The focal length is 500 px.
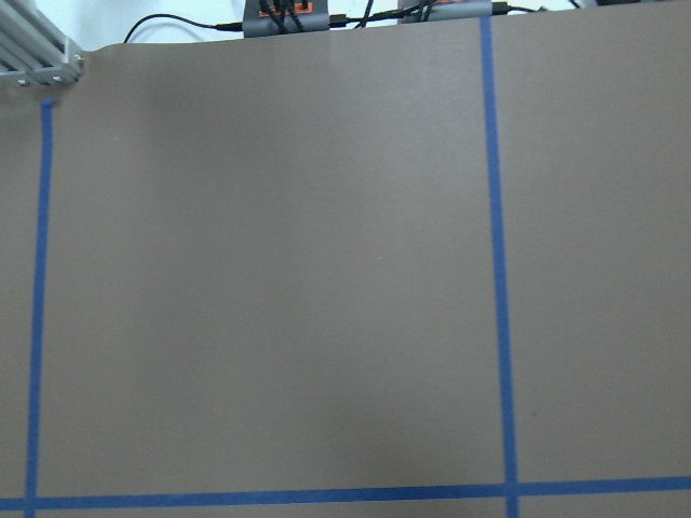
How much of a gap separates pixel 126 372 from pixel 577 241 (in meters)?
0.40

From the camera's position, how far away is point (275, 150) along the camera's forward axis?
1.448 ft

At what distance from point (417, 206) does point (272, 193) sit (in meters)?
0.13

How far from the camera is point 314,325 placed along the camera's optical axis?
1.375 ft

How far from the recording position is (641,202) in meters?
0.42

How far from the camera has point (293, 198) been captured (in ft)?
1.43

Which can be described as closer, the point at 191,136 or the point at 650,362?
the point at 650,362

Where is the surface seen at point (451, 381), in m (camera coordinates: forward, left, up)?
(0.407, -0.087, -0.102)

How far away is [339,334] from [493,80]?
0.849 feet

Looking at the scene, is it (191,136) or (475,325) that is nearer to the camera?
(475,325)

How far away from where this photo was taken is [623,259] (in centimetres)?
41.2

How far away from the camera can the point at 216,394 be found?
416 mm

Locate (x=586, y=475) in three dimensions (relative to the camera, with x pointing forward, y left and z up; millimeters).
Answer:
(392, -190, -173)

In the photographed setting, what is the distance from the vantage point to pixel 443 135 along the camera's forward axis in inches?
17.08

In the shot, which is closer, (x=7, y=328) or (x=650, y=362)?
(x=650, y=362)

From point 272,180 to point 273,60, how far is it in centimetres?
11.2

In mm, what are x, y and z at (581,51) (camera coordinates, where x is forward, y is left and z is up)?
(435, -207, 181)

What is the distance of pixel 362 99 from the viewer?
1.451 ft

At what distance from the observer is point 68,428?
41.9cm

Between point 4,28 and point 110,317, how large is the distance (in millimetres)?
247

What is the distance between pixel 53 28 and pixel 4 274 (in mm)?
219
